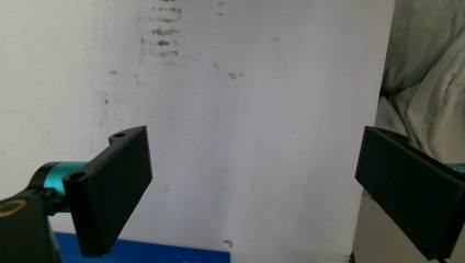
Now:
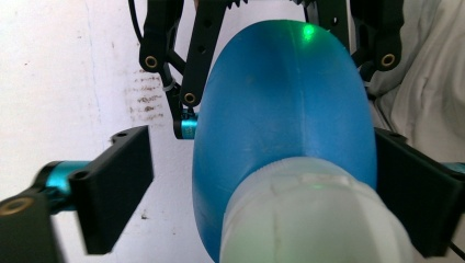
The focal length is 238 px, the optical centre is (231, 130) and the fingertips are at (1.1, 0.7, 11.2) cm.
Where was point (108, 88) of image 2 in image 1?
[120, 11]
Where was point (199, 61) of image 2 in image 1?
out of view
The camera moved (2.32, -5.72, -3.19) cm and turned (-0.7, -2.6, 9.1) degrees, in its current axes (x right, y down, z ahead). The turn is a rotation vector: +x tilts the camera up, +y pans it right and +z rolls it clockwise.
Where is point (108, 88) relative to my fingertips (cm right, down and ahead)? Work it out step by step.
In image 1: (120, 11)
Lens distortion: small
Without the rotation = (120, 11) rotated by (0.7, 2.6, -9.1) degrees = (115, 28)
Parallax in y = 28 − 88 = -60 px
Pixels from centre = 28 − 130 = -102 px
Depth = (focal length × move down − pixels from centre × move ahead) ÷ parallax = (238 × (-5.72) − (-102) × (-3.19)) ÷ (-60) = (-1361.36 − 325.38) ÷ (-60) = -1686.74 ÷ (-60) = 28.1 cm
Right of the camera ≈ -14.7 cm
Down from the camera ≈ -5.1 cm
Offset = (right, down, depth) − fingertips = (-14.7, -5.1, 28.1) − (1.1, 0.7, 11.2) = (-15.8, -5.8, 16.9) cm
Between the fingers? no
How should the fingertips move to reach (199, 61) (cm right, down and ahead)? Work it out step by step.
In image 1: out of view, so can't triangulate
Depth ≈ 12.6 cm
Right of the camera = (x − centre x) × depth ÷ focal length = (199 − 231) × 12.6 ÷ 238 = -1.7 cm
Down from the camera = (y − centre y) × depth ÷ focal length = (61 − 130) × 12.6 ÷ 238 = -3.7 cm
Offset = (right, down, depth) − fingertips = (-1.7, -3.7, 12.6) − (1.1, 0.7, 11.2) = (-2.8, -4.4, 1.4) cm
Between the fingers? no
